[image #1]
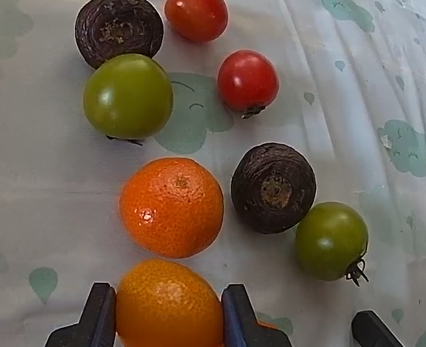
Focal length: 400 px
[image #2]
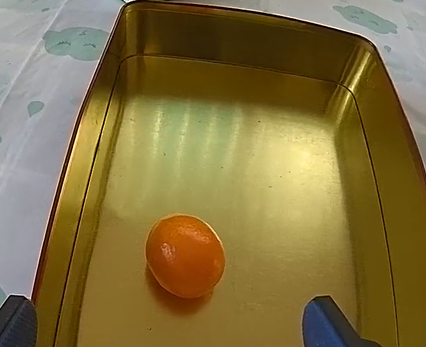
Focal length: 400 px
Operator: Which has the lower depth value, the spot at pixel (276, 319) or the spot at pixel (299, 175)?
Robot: The closer one is the spot at pixel (276, 319).
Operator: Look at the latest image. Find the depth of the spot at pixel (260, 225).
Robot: Roughly 21.8 cm from the viewpoint.
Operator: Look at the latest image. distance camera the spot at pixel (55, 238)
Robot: Roughly 15.2 cm.
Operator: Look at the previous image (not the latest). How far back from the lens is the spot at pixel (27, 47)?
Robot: It's roughly 17.0 cm from the lens.
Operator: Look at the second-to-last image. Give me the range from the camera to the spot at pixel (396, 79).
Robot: 29.7 cm.
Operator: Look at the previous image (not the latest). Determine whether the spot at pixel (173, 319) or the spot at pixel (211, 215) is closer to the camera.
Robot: The spot at pixel (173, 319) is closest.
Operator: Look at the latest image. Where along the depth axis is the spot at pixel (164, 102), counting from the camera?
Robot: I'd estimate 25.9 cm.
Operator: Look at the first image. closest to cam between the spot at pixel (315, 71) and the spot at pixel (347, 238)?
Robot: The nearer one is the spot at pixel (347, 238).
